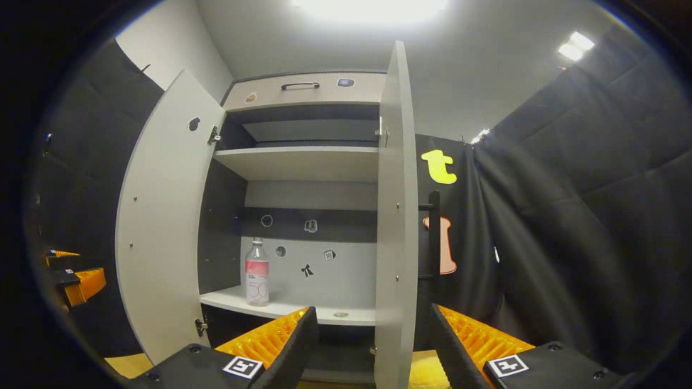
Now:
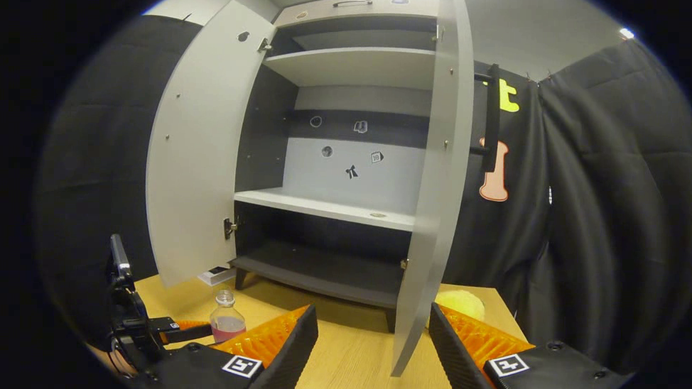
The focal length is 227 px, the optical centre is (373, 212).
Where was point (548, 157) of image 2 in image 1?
[490, 219]
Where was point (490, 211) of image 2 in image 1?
[443, 284]
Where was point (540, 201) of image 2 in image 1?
[488, 263]
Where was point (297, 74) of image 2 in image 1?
[246, 168]
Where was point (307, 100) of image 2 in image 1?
[256, 196]
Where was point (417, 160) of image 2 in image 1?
[369, 255]
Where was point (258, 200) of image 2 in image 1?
[222, 304]
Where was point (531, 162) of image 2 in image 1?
[473, 228]
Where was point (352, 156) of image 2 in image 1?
[305, 255]
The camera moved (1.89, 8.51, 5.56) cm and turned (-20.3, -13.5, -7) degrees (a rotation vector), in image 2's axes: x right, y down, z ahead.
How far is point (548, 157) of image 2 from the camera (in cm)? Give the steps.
Same point in image 1: (490, 219)
Lens distortion: too large to triangulate
Depth ≈ 82.1 cm
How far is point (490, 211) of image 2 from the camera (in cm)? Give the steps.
Same point in image 1: (443, 284)
Lens distortion: too large to triangulate
Depth ≈ 86.6 cm
